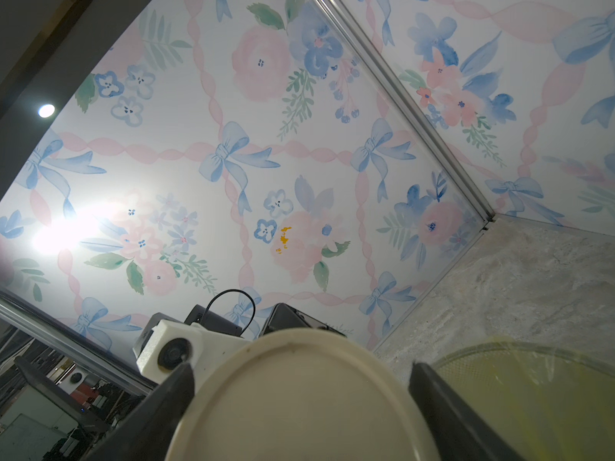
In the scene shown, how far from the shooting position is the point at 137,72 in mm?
539

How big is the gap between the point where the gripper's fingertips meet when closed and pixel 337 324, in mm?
724

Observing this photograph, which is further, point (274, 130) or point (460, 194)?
point (460, 194)

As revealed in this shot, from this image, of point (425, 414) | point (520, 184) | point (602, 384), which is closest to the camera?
point (425, 414)

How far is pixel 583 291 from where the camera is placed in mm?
474

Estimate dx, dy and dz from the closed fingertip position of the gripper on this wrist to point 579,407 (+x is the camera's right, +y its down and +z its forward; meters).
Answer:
(0.237, 0.094, 0.129)

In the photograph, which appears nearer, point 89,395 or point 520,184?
point 520,184

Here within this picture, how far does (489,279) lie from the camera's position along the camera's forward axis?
629 millimetres

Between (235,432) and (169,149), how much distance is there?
0.623 m

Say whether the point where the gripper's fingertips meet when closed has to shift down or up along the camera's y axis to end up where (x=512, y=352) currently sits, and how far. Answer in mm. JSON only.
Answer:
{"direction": "down", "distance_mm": 64}

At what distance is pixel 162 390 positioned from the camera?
3.12 inches

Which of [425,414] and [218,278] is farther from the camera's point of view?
[218,278]

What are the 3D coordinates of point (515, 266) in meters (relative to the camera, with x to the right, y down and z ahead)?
(0.488, 0.079, 0.600)

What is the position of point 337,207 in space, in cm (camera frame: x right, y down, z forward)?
(8.0, -5.9, 70.1)

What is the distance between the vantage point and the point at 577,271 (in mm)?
502

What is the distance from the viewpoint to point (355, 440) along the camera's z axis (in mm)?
75

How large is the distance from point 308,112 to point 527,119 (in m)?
0.442

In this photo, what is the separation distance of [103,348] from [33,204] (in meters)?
0.369

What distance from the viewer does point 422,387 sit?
0.090 meters

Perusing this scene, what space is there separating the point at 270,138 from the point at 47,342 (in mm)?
711

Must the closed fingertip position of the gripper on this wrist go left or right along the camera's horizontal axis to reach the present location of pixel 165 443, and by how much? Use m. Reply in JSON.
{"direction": "left", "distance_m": 0.045}

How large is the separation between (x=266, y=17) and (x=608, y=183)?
72.6cm

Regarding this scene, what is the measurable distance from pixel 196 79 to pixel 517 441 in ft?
2.503

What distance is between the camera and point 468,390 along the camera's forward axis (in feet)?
0.954

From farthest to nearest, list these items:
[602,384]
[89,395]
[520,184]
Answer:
[89,395]
[520,184]
[602,384]

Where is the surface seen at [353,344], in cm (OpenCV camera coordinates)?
(1.5, 3.6, 8.7)

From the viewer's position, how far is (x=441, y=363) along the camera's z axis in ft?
0.981
